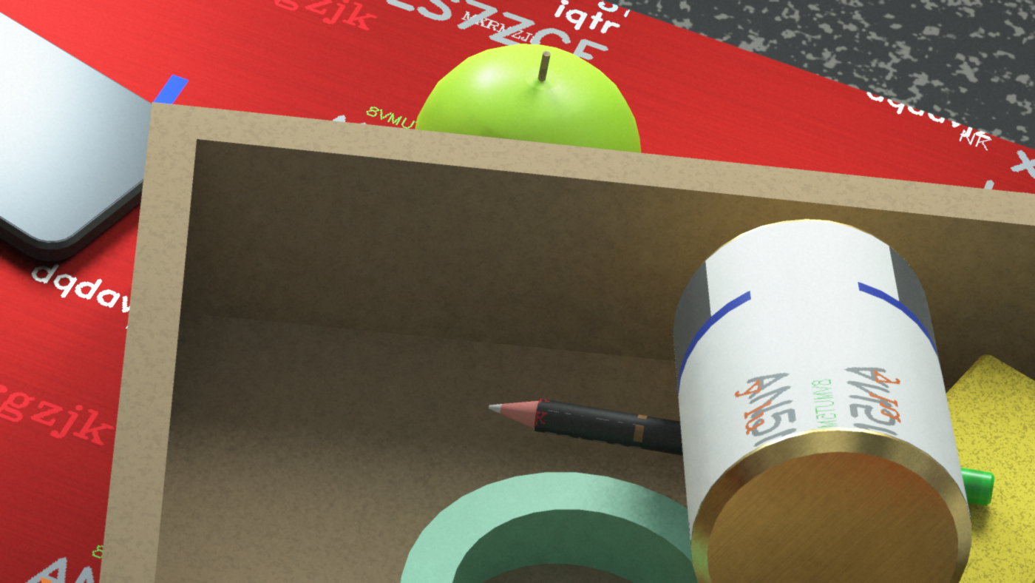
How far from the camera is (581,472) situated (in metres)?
1.00

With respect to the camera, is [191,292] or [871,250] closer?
[871,250]

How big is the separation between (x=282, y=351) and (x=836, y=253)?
0.597 feet

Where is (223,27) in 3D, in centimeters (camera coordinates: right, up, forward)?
(-9.8, 8.8, 112.2)

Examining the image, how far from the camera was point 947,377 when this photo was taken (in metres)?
1.04

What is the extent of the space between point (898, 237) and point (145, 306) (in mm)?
231

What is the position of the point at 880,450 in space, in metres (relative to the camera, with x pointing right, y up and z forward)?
(0.093, -0.041, 0.864)

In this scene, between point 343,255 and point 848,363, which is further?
point 343,255

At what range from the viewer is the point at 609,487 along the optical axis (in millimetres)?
964

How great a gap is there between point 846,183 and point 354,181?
14.7cm

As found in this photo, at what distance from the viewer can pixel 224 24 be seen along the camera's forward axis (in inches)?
44.24

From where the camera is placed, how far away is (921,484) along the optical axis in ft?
2.85

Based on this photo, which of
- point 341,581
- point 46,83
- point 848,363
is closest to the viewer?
point 848,363

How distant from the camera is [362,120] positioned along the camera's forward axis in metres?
1.10

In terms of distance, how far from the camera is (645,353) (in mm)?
1035

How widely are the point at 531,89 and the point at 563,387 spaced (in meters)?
0.09

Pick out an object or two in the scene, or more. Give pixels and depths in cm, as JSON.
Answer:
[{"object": "can", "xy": [815, 414], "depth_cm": 87.0}]

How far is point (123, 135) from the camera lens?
1.07 m
